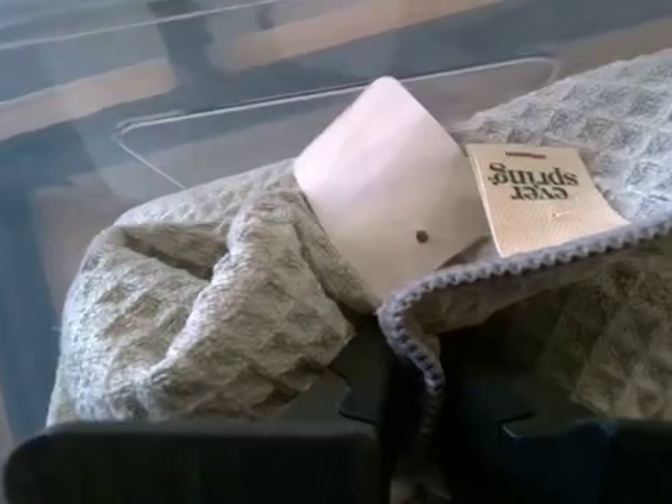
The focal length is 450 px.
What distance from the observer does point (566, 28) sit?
0.696 ft

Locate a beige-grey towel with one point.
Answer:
(205,308)

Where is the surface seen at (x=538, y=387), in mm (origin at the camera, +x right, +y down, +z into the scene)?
(31, 21, 66)

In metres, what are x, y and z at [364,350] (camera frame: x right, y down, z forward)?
(0.005, 0.018, 0.080)

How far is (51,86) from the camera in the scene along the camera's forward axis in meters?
0.243

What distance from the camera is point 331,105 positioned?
0.227 m

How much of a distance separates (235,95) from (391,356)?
191mm

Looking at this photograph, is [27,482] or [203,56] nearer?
[27,482]

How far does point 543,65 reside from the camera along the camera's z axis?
0.216 meters

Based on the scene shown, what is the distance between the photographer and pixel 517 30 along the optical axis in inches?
8.39

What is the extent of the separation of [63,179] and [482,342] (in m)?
0.235

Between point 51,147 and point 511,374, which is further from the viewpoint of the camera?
point 51,147

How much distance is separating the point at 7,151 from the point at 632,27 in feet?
1.055

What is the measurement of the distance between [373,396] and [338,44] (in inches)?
8.02

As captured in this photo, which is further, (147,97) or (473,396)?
(147,97)

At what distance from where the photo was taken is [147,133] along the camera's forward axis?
0.780ft

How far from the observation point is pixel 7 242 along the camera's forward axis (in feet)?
0.805

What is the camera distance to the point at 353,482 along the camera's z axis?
3.5cm
